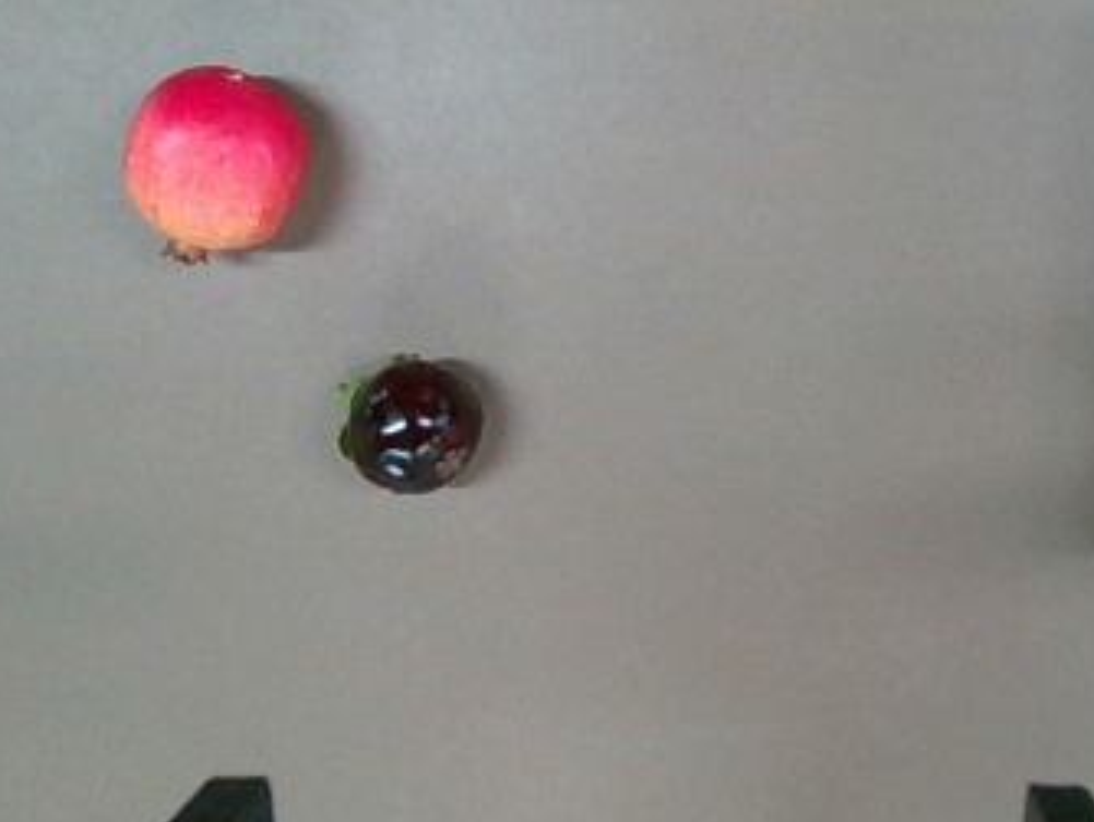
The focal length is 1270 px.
<question>Cutting the photo along a vertical line between the small dark round fruit at pixel x=411, y=427 and the plain red round fruit at pixel x=217, y=165, which half, right or left, would the small dark round fruit at pixel x=411, y=427 end up in?
A. right
B. left</question>
<answer>A</answer>
<question>After the wrist spins the camera half a turn around its viewing axis, where would the plain red round fruit at pixel x=217, y=165 be relative to the small dark round fruit at pixel x=411, y=427: left or right?
A. left
B. right</question>
<answer>B</answer>
